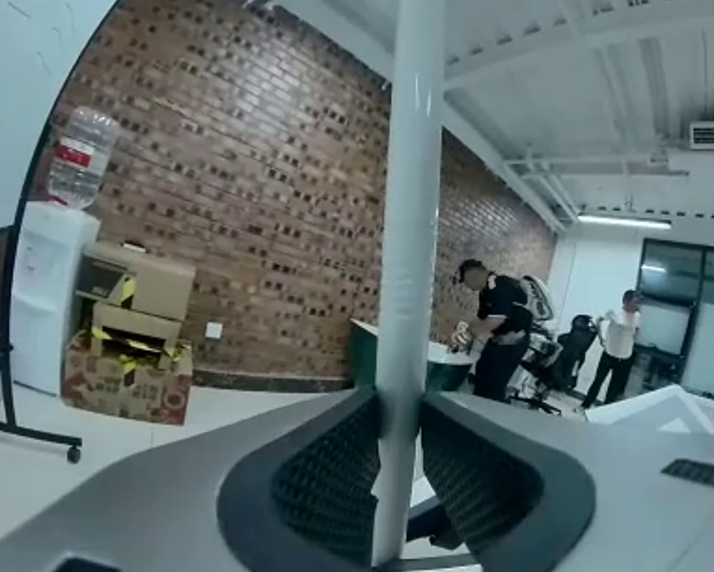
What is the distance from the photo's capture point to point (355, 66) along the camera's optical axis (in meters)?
1.668

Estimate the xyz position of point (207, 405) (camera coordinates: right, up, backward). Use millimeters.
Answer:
(-873, -710, -1564)

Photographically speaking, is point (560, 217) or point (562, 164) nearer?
point (562, 164)

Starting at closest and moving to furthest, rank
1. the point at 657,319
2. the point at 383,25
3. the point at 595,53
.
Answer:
the point at 595,53 → the point at 383,25 → the point at 657,319

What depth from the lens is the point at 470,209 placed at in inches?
103.10

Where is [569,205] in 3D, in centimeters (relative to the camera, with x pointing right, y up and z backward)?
(288.9, 102.4, -306.7)

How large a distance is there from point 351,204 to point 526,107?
1890 millimetres

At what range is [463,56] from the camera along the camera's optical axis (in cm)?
174.1

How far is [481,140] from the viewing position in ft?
8.075

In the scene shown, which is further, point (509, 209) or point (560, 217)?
point (560, 217)

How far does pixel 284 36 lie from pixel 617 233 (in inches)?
195.41

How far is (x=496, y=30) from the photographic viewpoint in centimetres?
135.9

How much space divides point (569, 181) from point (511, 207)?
916mm

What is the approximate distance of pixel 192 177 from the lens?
55.82 inches

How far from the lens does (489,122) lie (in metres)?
2.368

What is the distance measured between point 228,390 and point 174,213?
114.0 centimetres

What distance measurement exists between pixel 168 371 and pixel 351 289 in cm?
129.5

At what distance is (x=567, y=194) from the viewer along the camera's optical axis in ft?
9.519

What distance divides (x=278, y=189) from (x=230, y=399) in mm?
1343

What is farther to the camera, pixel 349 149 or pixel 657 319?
pixel 657 319

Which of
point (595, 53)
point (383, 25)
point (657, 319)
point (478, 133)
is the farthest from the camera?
point (657, 319)

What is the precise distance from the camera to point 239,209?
159.4 cm

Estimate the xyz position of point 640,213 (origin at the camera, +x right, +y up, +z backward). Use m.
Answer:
(3.954, 0.878, -2.683)
